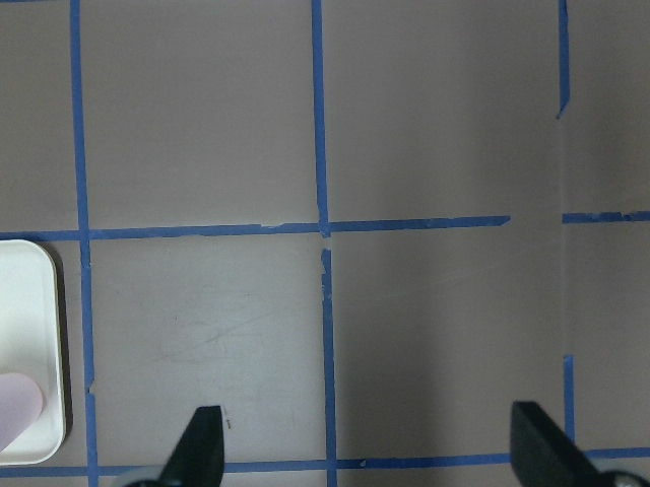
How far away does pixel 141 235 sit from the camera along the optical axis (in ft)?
1.556

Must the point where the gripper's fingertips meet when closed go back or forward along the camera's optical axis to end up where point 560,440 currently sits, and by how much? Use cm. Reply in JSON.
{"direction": "back", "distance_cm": 4.0}

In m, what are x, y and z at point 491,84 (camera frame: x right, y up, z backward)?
(0.163, 0.161, -0.470)

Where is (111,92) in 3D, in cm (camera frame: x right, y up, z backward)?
(-21.7, 15.3, -47.1)

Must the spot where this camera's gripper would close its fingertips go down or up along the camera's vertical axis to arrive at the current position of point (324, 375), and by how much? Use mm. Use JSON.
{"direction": "down", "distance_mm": 75}

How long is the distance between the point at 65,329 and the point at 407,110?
16.13 inches

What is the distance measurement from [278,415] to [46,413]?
234 millimetres

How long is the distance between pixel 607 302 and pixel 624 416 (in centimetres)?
11.8

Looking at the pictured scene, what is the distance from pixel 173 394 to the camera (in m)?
0.478

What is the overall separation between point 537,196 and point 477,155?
7.3cm

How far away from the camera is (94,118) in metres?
0.472

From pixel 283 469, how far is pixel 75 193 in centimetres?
35.0

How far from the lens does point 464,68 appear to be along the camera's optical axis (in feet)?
1.542

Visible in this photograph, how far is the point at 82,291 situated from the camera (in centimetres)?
47.6

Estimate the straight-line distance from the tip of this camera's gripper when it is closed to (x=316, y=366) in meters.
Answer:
0.324

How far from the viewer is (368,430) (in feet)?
1.568

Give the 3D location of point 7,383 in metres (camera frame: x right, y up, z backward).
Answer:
(-0.305, -0.131, -0.447)

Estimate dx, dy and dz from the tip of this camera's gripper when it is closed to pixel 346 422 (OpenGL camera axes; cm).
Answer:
(0.7, -12.2, -31.8)

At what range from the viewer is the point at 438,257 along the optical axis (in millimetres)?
474

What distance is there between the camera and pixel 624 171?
472 millimetres

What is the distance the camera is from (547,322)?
475 millimetres

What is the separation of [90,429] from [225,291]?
7.78 inches
